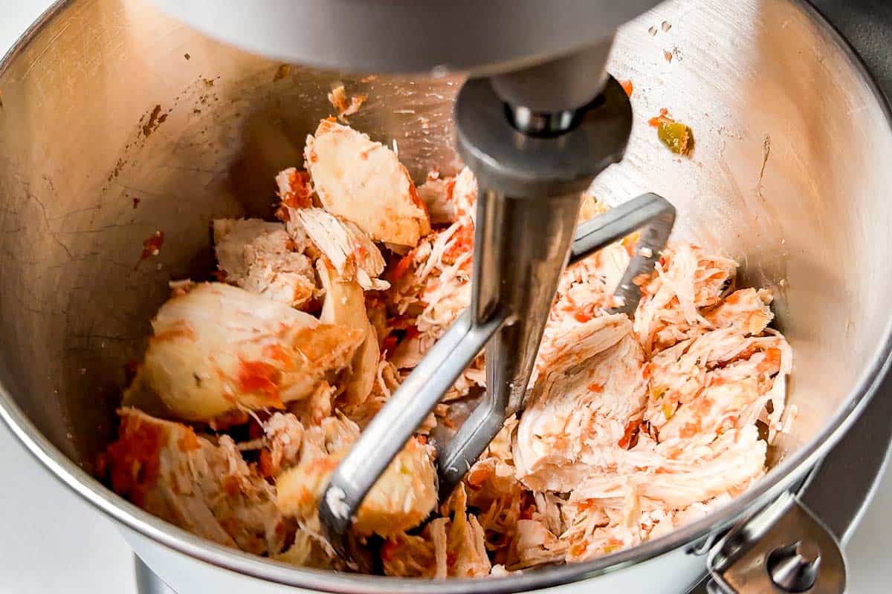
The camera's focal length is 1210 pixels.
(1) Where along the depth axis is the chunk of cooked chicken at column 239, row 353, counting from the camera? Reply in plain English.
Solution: Judging by eye, the chunk of cooked chicken at column 239, row 353 is 13.6 inches from the camera.
